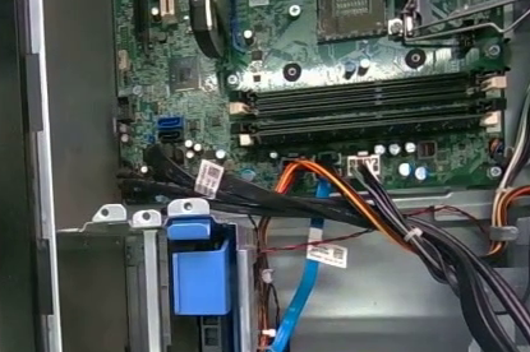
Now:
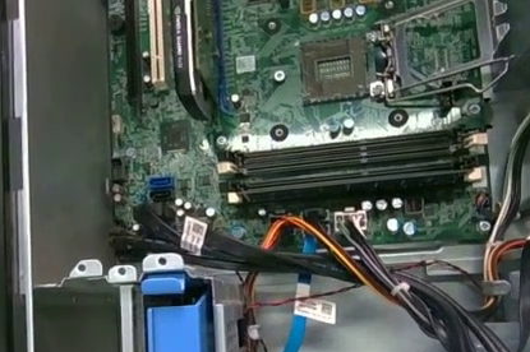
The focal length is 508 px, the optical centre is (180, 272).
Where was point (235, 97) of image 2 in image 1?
[248, 33]
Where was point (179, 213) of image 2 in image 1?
[189, 155]
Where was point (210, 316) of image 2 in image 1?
[232, 261]
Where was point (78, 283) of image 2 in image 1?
[97, 228]
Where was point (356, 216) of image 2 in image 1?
[370, 160]
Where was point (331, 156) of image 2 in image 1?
[345, 97]
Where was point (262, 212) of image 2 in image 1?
[274, 155]
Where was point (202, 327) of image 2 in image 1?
[226, 272]
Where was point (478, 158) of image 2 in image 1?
[495, 102]
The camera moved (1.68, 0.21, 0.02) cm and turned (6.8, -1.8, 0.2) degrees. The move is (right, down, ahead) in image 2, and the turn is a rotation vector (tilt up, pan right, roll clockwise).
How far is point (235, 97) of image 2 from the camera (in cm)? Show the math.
In image 1: (248, 33)
Lens distortion: small
Without the rotation = (248, 33) rotated by (-6.8, 1.8, -0.2) degrees = (260, 102)
Parallax in x = 260 − 235 = 25 px
Pixels from centre = 260 − 180 = 80 px
Depth = (focal length × move right − pixels from centre × move ahead) / parallax = (508 × 1.68 − 80 × 0.02) / 25 = (853.44 − 1.6) / 25 = 851.84 / 25 = 34.1 cm
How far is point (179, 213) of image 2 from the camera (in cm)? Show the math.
In image 1: (189, 155)
Lens distortion: small
Without the rotation = (189, 155) rotated by (-6.8, 1.8, -0.2) degrees = (204, 217)
Parallax in x = 204 − 179 = 25 px
Pixels from centre = 204 − 180 = 24 px
Depth = (focal length × move right − pixels from centre × move ahead) / parallax = (508 × 1.68 − 24 × 0.02) / 25 = (853.44 − 0.48) / 25 = 852.96 / 25 = 34.1 cm
